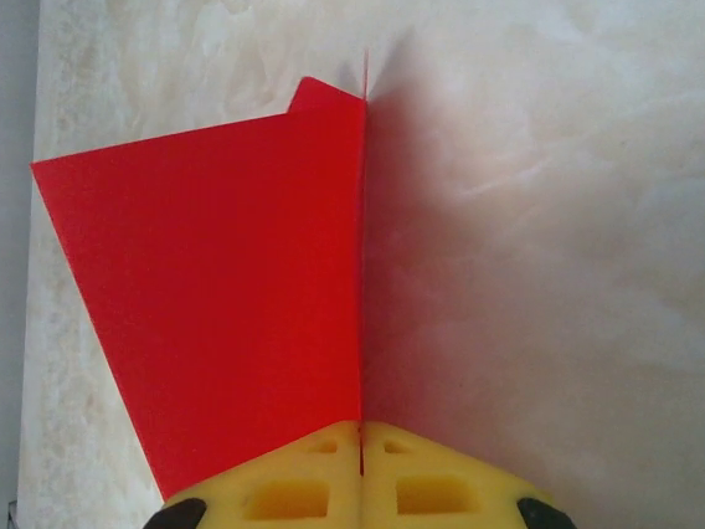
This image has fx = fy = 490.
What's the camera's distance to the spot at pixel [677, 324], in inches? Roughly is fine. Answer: 3 in.
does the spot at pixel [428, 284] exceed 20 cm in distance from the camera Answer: No.
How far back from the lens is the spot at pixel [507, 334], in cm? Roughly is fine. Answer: 10 cm.
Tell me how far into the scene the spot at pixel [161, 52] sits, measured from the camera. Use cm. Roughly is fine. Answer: 24 cm.
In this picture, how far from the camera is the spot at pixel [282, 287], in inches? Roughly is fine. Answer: 5 in.
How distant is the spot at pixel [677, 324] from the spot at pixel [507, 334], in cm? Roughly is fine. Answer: 3 cm.
